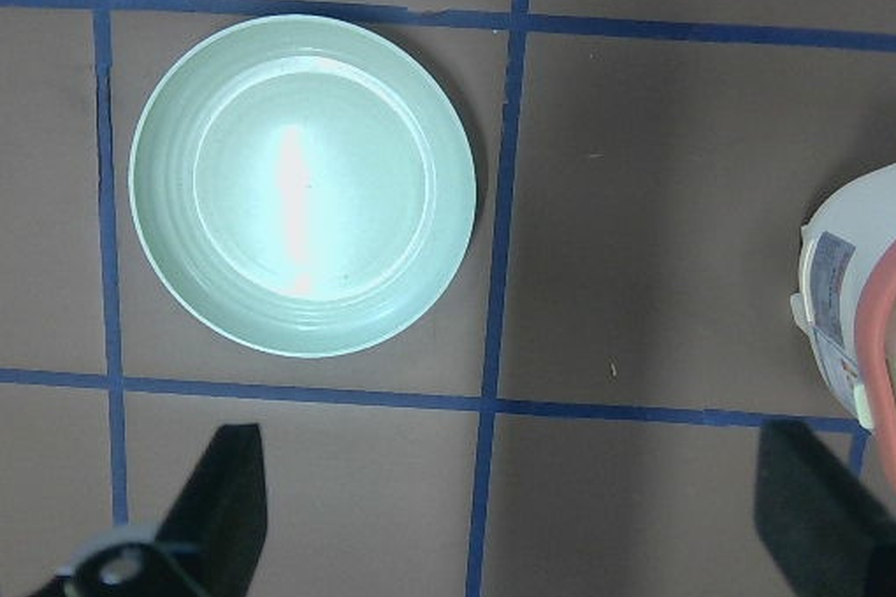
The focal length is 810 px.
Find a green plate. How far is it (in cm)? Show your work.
Location: (304, 183)
Edges: (129, 187), (476, 187)
Apparent span = 476 − 129 = 347 px
True span ≈ 20.5 cm
Depth = focal length × true span / apparent span = 810 × 20.5 / 347 = 47.9 cm
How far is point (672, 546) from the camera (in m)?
0.526
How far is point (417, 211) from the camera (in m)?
0.488
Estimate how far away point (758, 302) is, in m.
0.497
